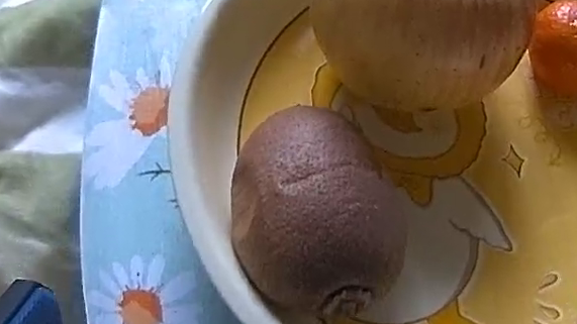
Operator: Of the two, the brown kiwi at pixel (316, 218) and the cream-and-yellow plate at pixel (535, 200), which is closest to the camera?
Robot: The brown kiwi.
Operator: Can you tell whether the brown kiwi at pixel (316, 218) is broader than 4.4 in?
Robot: No.
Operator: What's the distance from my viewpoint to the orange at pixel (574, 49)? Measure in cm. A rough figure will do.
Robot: 21 cm.
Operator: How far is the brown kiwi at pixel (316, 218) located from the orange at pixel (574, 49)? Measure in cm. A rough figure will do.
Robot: 12 cm.
